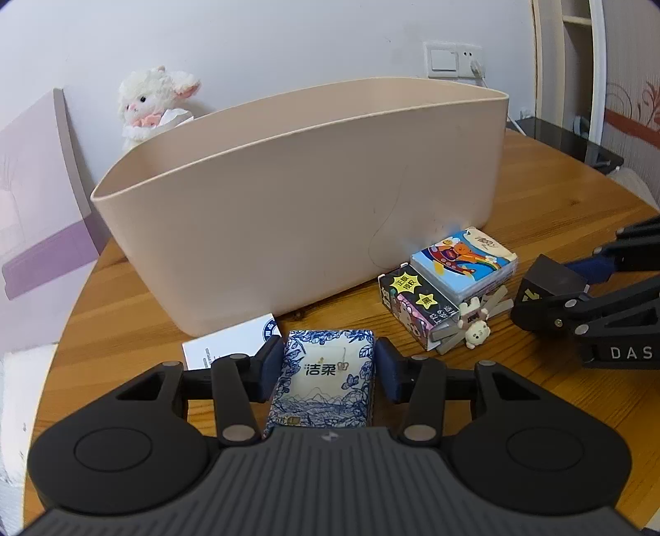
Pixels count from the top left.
Operator: Judging from the image, how far is the surface at (393, 215) from the surface at (304, 216)?
Robot: 0.056 meters
Operator: Judging from the image, how far is the surface at (295, 76) from the surface at (419, 28)?
Robot: 0.306 meters
Operator: Judging from the image, how far is the surface at (209, 341) from the surface at (286, 194)?
Robot: 0.102 meters
Operator: Depth of the surface at (252, 14) from the viewer?
Robot: 0.429 meters
Operator: What's the distance from my viewpoint to the surface at (209, 341)?
Robot: 0.177 meters
Operator: Depth estimate for the surface at (393, 215), please.
Robot: 0.179 meters
